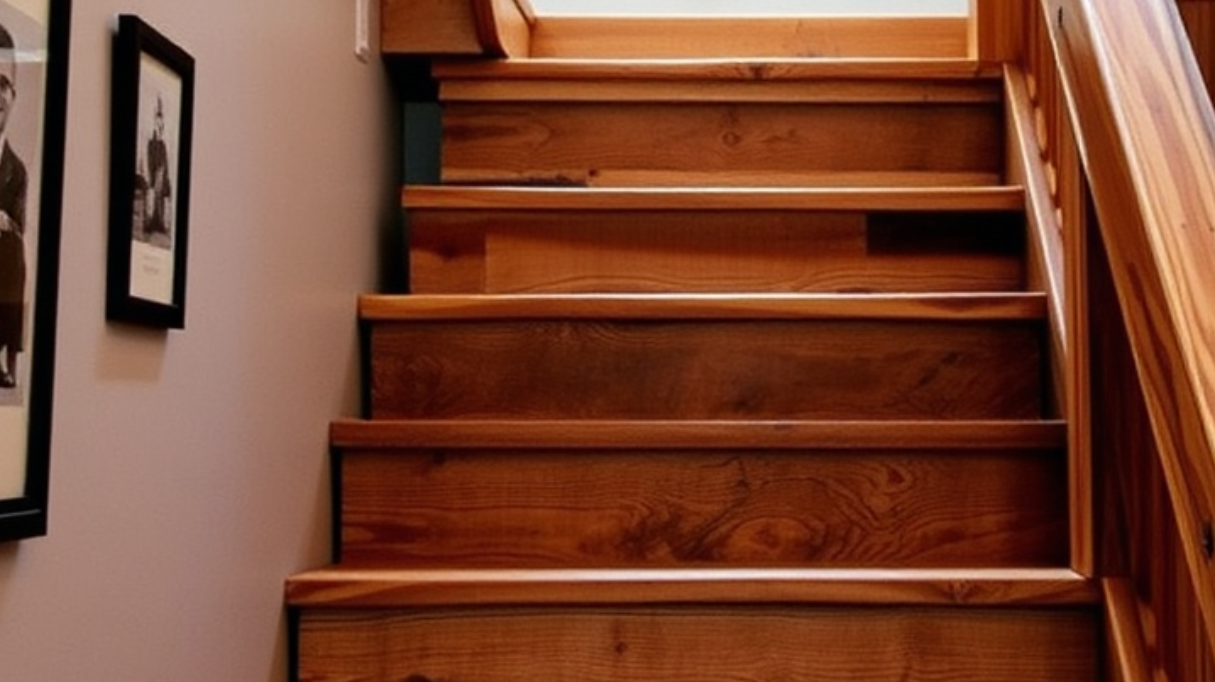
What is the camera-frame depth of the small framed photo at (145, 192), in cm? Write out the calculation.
Opposite edges: (149, 23), (143, 328)
Physical size parallel to the image plane ≈ 26.1 cm
Size in pixels = √((149 − 143)² + (328 − 23)²) = 305 px
Focal length ≈ 2100 px
Depth = focal length × physical size / size in pixels = 2100 × 26.1 / 305 = 179.7 cm
